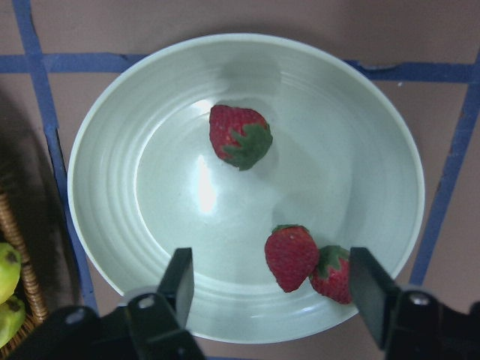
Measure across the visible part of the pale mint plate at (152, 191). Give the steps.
Actual span: about 18.9 cm
Edges: (95, 102), (400, 270)
Apparent span = sqrt((400 - 95)^2 + (270 - 102)^2) = 348 px
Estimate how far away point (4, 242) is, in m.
0.20
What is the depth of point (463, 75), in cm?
18.0
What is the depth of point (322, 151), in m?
0.20
